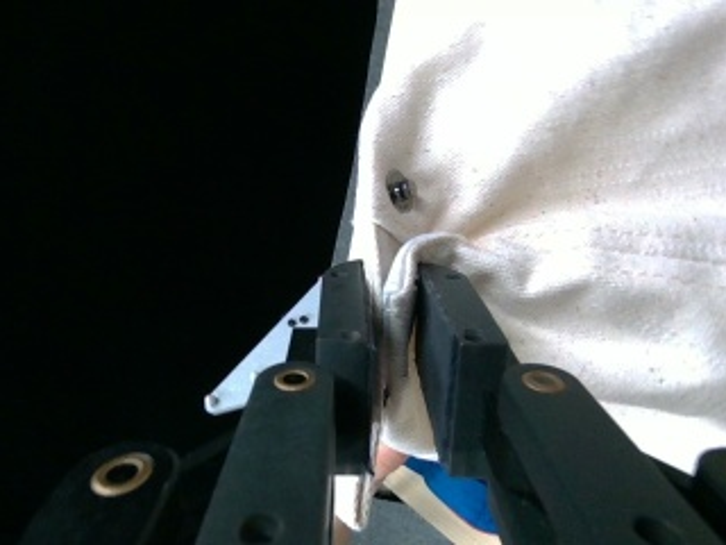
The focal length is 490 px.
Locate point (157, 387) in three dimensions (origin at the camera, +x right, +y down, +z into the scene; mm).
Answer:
(-478, 267, 1131)

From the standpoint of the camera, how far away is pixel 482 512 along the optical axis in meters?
0.379

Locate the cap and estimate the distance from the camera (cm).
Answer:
[606, 228], 16.5 cm

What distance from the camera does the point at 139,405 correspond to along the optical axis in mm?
1116

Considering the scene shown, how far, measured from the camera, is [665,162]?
16.1 cm

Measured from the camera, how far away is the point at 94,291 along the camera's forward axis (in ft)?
3.276

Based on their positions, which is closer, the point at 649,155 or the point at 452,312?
the point at 452,312

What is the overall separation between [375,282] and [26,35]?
1.019 meters

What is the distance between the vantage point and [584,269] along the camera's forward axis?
165mm

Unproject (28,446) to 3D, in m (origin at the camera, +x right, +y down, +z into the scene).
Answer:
(-0.691, 0.359, 0.990)

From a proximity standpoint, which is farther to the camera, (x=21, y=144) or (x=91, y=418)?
(x=91, y=418)

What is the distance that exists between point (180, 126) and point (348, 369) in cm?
107.2

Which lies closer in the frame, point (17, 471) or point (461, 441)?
point (461, 441)

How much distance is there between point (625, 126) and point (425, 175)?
67mm

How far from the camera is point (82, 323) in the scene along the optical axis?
99.9cm

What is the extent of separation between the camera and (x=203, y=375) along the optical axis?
1192 millimetres

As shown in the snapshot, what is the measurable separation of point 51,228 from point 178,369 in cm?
41.9

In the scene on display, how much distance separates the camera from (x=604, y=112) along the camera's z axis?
0.161m

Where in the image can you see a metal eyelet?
(398, 189)
